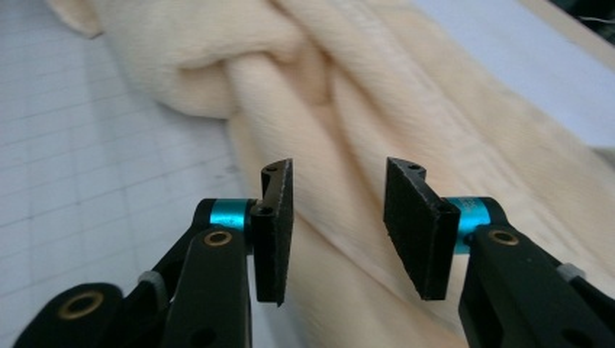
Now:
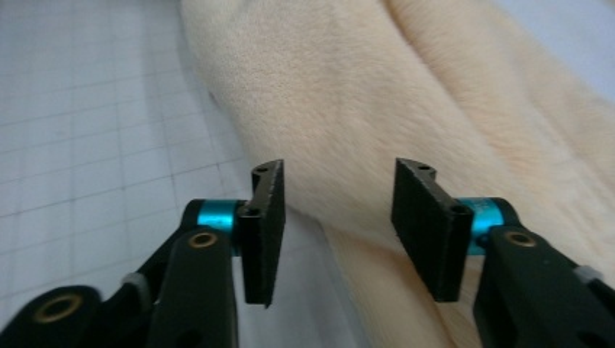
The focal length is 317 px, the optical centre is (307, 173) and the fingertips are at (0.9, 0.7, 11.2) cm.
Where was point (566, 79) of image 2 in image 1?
[480, 75]
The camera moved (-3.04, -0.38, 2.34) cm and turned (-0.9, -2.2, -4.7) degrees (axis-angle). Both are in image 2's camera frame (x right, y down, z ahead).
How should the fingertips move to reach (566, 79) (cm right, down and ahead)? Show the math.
Same point in image 1: (480, 75)
Lens distortion: small
Corrected for the turn = (480, 75) rotated by (0.9, 2.2, 4.7) degrees = (505, 83)
Parallax in x = 505 - 566 = -61 px
Pixels from centre = 505 - 307 = 198 px
Depth = (focal length × move right - pixels from centre × move ahead) / parallax = (317 × (-3.04) - 198 × 2.34) / (-61) = (-963.68 - 463.32) / (-61) = -1427 / (-61) = 23.4 cm
Right of the camera ≈ 19.4 cm
Down from the camera ≈ -7.1 cm
From the fingertips = (right, down, depth) - fingertips = (19.4, -7.1, 23.4) - (0.9, 0.7, 11.2) = (18.5, -7.8, 12.2) cm
Would closing now pinch that exact spot? no
